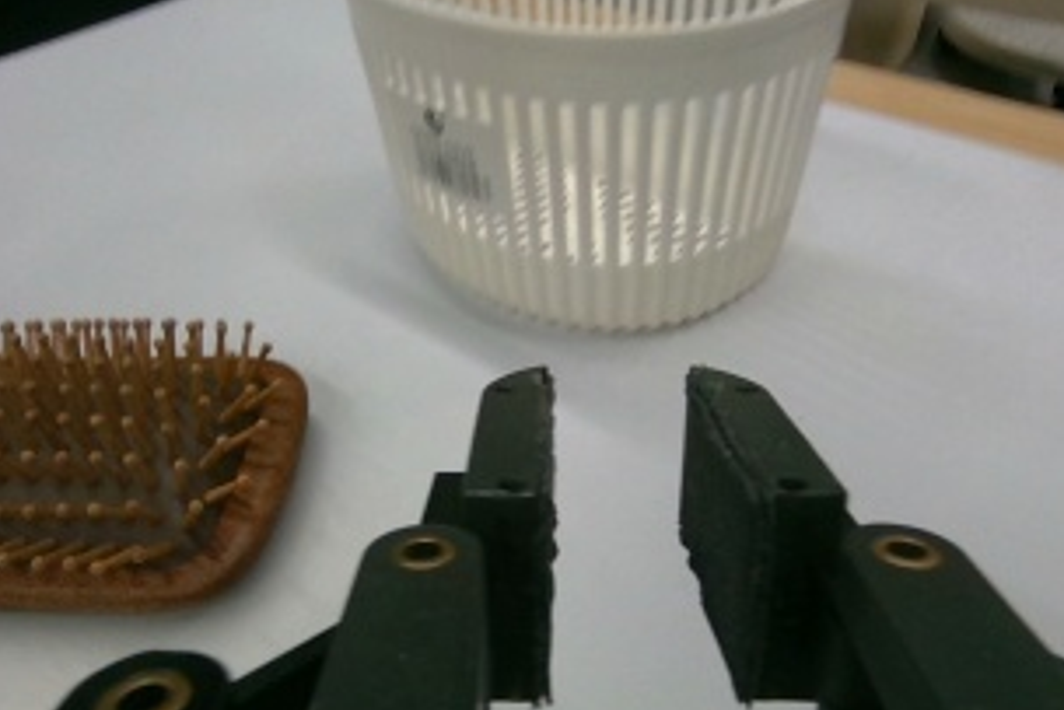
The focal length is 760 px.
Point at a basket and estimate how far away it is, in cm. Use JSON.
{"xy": [596, 92], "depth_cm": 18.7}
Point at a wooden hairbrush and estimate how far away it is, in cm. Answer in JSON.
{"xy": [54, 456], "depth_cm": 20.5}
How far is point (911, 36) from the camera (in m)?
1.685
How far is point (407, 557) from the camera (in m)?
0.072
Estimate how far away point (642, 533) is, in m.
0.198
